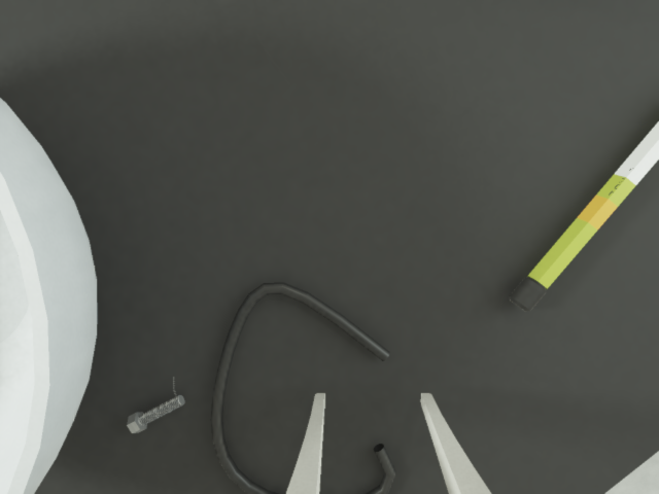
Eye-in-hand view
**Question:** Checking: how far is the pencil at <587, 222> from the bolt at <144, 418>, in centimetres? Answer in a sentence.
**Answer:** From the pencil at <587, 222> to the bolt at <144, 418> it is 16.8cm.

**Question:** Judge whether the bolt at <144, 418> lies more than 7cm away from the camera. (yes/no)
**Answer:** Yes

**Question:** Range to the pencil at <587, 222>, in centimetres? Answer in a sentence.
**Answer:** The image puts the pencil at <587, 222> at a depth of 13.2cm.

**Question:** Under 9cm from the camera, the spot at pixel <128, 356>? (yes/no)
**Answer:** No

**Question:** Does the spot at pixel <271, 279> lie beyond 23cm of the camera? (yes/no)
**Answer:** No

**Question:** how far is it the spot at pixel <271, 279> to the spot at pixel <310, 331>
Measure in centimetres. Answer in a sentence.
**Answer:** The distance from the spot at pixel <271, 279> to the spot at pixel <310, 331> is 2.4cm.

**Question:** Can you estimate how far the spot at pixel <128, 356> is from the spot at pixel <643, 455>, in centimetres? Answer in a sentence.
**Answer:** The actual distance between the spot at pixel <643, 455> and the spot at pixel <128, 356> is close to 19.7cm.

